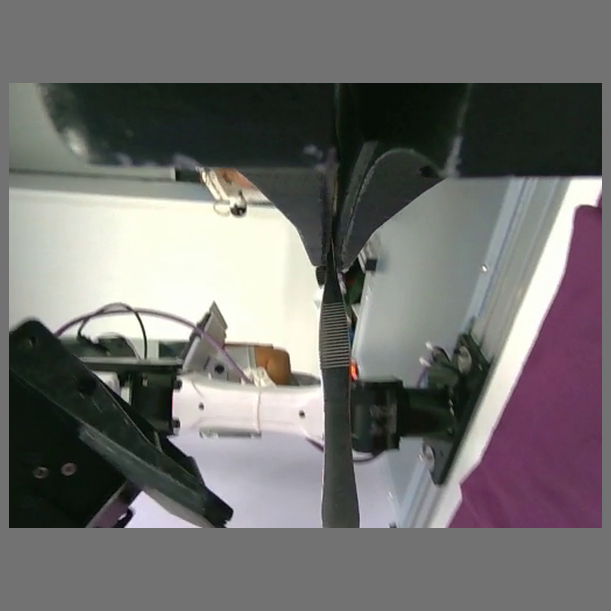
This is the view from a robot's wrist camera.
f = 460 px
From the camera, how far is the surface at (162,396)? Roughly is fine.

around 537 mm

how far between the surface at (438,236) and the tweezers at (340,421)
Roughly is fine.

around 562 mm

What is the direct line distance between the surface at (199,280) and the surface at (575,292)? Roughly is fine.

around 2321 mm

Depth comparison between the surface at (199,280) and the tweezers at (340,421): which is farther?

the surface at (199,280)

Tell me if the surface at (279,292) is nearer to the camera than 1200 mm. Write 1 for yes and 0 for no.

0

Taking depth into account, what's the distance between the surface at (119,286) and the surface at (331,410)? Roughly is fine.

around 2646 mm

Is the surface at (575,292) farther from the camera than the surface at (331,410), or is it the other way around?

the surface at (575,292)

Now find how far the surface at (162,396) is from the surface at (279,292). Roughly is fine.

around 2004 mm

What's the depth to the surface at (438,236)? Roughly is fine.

around 636 mm

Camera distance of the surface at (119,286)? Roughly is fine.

around 2548 mm

